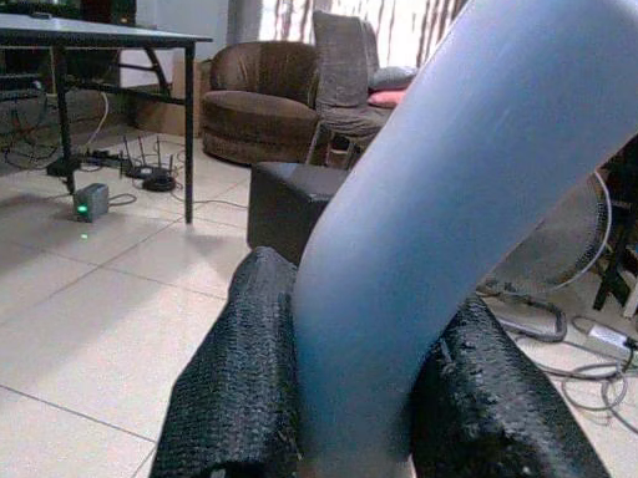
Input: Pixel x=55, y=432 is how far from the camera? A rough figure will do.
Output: 83 centimeters
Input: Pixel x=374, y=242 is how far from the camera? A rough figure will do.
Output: 7 centimeters
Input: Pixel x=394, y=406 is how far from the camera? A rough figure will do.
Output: 7 centimeters
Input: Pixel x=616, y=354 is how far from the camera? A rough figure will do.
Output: 127 centimeters
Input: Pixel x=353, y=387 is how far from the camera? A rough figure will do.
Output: 7 centimeters
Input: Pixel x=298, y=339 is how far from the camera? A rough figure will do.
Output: 7 centimeters
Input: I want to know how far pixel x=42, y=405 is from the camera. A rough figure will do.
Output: 88 centimeters
